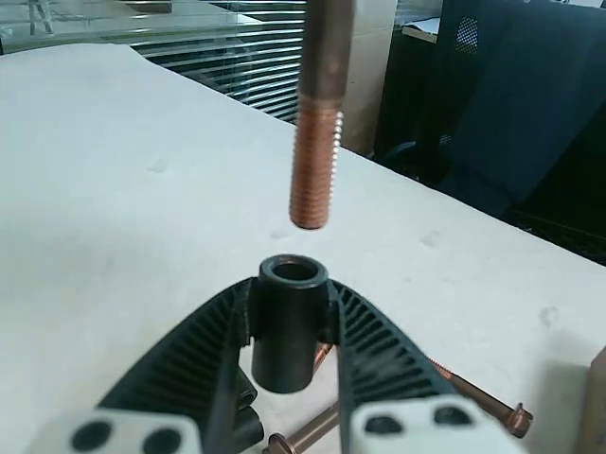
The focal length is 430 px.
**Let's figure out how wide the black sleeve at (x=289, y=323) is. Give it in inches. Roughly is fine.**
1

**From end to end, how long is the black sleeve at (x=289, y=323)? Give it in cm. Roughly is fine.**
4

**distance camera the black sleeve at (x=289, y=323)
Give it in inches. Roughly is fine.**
5

